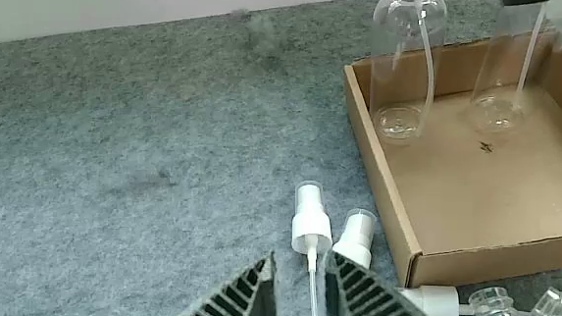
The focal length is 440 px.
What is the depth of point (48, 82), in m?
0.377
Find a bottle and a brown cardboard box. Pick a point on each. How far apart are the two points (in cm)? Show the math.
Bottle: at (410, 14), depth ≈ 23.9 cm
Brown cardboard box: at (473, 215), depth ≈ 26.0 cm
Gap in the image plane ≈ 11.7 cm
Depth gap = 26.0 - 23.9 = 2.1 cm
Distance = √(gap in the image plane² + depth gap²) = √(11.7² + 2.1²) = 11.9 cm
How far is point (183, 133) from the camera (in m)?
0.326
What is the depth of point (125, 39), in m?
0.407
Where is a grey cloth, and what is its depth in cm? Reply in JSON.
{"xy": [150, 149], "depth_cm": 31.9}
